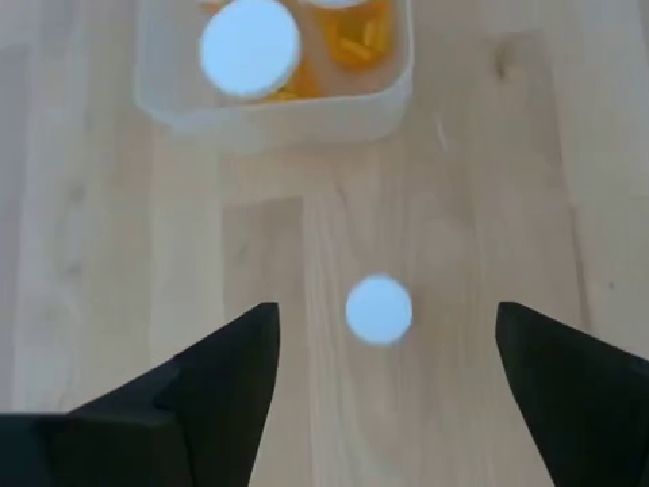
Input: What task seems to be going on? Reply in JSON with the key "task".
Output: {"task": "picking up the round white object from the table"}
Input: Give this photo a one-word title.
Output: Reaching
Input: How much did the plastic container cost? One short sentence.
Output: I can't tell its price from the photo.
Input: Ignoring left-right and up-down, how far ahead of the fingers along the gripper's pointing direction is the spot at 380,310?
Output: approximately 49 millimeters
